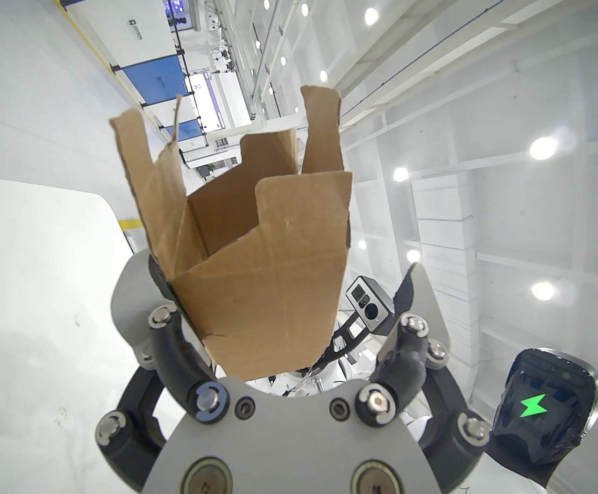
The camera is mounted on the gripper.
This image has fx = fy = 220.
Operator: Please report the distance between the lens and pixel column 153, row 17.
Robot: 2.56 m
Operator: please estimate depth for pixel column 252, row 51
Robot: 5.62 m
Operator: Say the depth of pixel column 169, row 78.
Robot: 3.67 m
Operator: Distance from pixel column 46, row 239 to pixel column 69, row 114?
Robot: 2.26 m
